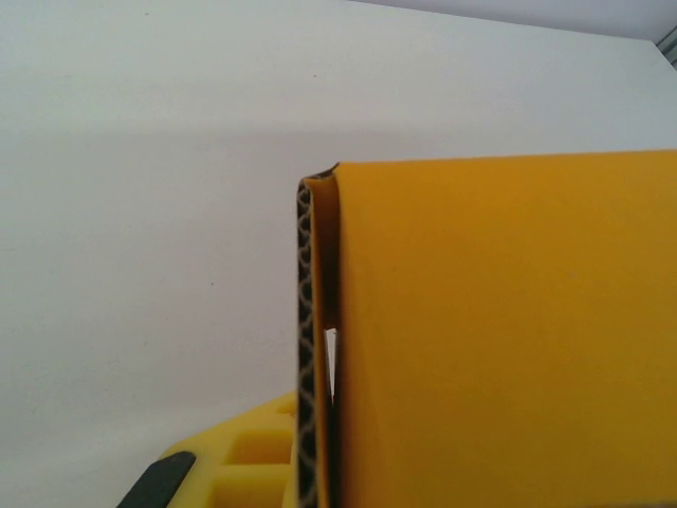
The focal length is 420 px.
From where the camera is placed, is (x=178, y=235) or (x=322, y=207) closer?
(x=322, y=207)

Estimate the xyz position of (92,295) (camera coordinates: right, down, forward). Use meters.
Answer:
(-0.121, 0.021, 0.205)

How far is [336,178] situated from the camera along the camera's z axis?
0.094m

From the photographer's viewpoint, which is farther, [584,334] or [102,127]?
[102,127]

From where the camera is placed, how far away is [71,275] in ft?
0.677

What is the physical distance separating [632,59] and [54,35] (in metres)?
0.627

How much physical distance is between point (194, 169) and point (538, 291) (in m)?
0.231

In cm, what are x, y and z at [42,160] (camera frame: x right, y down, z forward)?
(-16.4, -5.3, 23.0)

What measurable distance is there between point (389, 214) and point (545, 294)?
0.105 feet

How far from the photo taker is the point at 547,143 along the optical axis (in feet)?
1.257

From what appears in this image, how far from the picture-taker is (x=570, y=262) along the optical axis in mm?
73

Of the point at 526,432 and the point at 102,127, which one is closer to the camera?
the point at 526,432

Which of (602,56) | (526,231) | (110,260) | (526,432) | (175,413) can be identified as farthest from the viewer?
(602,56)

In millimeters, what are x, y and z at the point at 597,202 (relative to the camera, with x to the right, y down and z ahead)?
(53, -10, 83)

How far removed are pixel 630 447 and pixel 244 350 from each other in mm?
185

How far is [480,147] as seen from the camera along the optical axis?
35.1cm

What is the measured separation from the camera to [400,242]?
78 millimetres

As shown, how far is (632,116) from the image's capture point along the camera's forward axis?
17.92 inches

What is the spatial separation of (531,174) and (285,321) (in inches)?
6.44

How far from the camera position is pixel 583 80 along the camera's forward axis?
0.461 meters

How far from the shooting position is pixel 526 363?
6.1 centimetres

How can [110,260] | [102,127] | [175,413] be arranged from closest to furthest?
[175,413] < [110,260] < [102,127]

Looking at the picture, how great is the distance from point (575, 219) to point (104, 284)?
0.689ft
